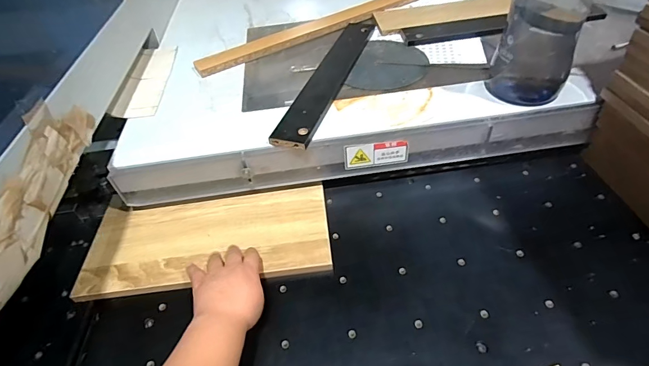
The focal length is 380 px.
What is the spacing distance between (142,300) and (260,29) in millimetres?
616

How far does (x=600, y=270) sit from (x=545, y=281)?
0.077 m

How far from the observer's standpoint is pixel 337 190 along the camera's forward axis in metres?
0.631

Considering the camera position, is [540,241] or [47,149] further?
[540,241]

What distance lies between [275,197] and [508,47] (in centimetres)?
41.4

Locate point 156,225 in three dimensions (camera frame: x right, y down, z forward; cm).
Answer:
(-26.7, 6.7, 59.7)

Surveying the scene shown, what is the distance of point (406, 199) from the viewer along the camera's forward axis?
605 mm

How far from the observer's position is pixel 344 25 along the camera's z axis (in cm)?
80.7

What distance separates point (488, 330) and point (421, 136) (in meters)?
0.281

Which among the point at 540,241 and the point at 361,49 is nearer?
the point at 540,241

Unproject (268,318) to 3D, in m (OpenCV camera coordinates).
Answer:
(-0.073, 0.176, 0.488)

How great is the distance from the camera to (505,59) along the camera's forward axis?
1.809 feet

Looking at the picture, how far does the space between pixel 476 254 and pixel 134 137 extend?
55.4 cm

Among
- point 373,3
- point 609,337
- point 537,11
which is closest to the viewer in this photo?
point 609,337

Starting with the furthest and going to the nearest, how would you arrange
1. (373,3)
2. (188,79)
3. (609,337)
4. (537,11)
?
1. (373,3)
2. (188,79)
3. (537,11)
4. (609,337)

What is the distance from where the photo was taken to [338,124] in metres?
0.579

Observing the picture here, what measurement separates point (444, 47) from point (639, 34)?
0.306 meters

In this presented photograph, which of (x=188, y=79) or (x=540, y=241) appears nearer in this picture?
(x=540, y=241)

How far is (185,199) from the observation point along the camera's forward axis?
615 millimetres

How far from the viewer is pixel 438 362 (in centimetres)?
43.5

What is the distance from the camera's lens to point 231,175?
58.4 centimetres

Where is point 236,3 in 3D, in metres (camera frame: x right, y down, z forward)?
(-0.224, -0.456, 0.957)

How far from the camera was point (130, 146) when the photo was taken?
1.937ft
